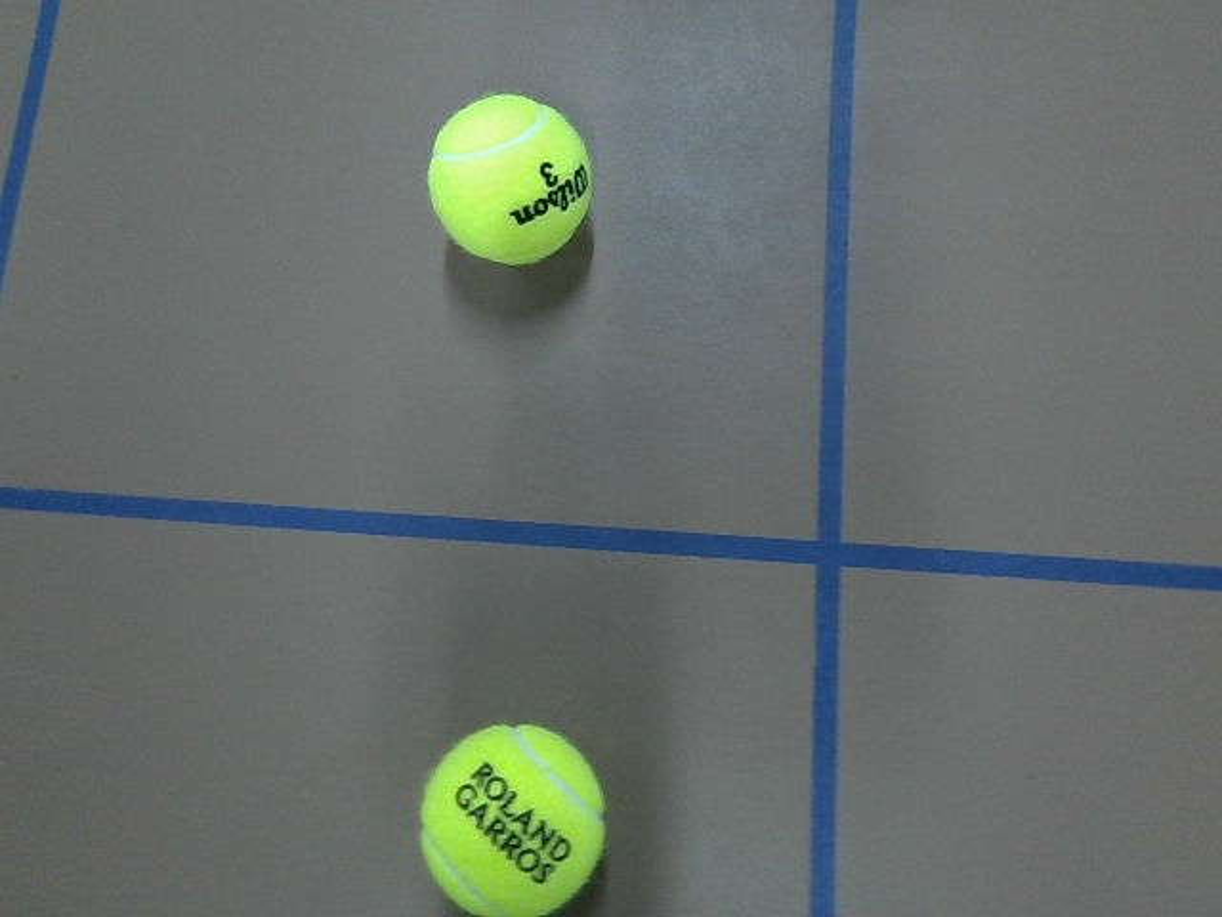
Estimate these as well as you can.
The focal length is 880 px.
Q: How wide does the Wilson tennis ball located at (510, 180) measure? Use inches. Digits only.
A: 2.6
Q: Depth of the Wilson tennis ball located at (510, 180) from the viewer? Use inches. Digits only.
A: 13.8
